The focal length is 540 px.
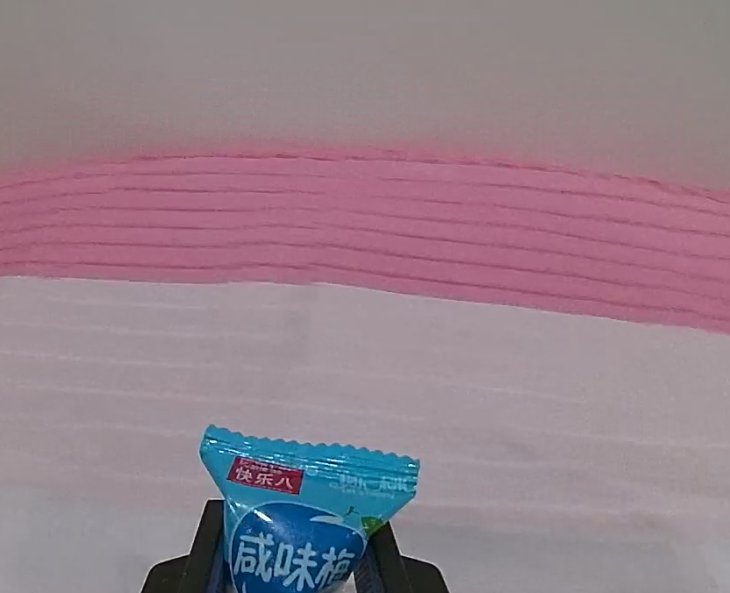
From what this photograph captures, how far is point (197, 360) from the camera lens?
0.232 meters

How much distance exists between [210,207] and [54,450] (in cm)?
18.7

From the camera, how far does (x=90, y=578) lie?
0.492 ft

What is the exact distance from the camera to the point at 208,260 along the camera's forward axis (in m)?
0.289

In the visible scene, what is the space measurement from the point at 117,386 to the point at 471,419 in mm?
153

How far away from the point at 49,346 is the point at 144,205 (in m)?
0.132

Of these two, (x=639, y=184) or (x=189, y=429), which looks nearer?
(x=189, y=429)

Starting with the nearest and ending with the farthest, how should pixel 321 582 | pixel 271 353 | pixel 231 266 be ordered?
pixel 321 582 → pixel 271 353 → pixel 231 266

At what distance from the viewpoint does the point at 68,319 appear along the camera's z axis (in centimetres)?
25.1

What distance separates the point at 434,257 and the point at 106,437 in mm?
190

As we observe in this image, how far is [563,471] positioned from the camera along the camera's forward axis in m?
0.194

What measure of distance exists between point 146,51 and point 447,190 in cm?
23.3

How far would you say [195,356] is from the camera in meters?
0.234

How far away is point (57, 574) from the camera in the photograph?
149 millimetres

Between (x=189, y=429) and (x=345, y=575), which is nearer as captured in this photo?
(x=345, y=575)

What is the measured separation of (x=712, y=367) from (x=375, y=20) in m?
0.290

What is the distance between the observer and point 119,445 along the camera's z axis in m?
0.195

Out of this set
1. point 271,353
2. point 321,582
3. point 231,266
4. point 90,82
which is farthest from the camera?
point 90,82

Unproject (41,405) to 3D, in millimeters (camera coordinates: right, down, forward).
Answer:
(-144, 46, 207)

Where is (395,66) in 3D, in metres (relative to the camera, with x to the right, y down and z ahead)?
(0.024, -0.159, 0.351)

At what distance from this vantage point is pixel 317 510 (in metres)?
0.098

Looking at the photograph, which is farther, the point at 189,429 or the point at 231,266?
the point at 231,266

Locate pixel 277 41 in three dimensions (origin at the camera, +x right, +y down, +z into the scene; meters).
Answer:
(-0.054, -0.177, 0.341)
